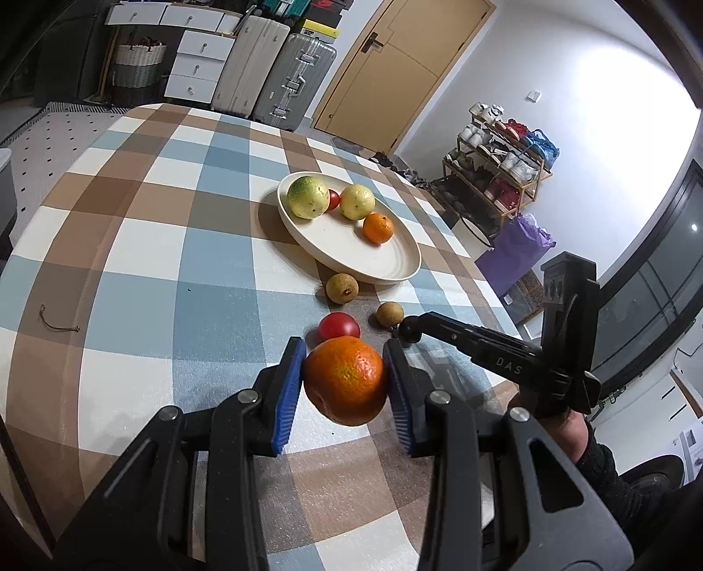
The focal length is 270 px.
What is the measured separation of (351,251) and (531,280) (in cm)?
155.2

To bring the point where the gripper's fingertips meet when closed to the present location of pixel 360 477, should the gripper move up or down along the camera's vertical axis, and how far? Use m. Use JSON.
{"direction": "down", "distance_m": 0.103}

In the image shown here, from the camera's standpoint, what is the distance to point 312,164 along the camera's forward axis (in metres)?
0.45

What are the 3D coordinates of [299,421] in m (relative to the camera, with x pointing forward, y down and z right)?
(0.158, 0.097, -0.029)

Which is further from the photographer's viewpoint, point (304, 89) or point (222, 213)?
point (304, 89)

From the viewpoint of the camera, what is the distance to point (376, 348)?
0.24 meters

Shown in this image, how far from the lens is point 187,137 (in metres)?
0.32

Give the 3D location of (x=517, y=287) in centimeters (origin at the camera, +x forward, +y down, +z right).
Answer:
(140.0, 7.9, 105.7)

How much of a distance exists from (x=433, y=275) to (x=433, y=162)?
87.89 inches

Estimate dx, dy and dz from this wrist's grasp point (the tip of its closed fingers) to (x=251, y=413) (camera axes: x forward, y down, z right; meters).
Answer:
(-0.059, 0.007, -0.028)

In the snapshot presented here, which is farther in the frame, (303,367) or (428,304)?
(428,304)

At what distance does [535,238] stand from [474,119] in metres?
1.02

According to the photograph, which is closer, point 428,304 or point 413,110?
point 428,304

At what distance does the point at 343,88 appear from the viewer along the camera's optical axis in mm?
1967

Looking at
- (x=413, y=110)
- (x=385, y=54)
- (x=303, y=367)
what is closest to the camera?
(x=303, y=367)

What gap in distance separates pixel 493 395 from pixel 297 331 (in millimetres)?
252

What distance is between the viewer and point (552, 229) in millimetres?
1305

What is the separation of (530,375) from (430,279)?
0.777 ft

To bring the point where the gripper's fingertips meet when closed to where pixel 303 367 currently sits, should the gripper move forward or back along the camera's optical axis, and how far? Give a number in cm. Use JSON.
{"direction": "back", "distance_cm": 2.2}

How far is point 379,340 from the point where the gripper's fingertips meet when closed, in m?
0.12

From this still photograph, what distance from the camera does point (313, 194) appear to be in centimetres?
27.9

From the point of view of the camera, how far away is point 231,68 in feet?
3.98

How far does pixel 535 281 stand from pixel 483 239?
44.4 centimetres

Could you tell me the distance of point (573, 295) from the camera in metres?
0.15

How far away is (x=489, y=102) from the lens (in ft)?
5.51

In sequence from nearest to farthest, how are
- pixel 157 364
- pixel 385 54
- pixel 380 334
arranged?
pixel 157 364 < pixel 380 334 < pixel 385 54

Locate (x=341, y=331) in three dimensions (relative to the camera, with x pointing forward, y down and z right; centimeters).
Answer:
(19.6, 4.2, -0.2)
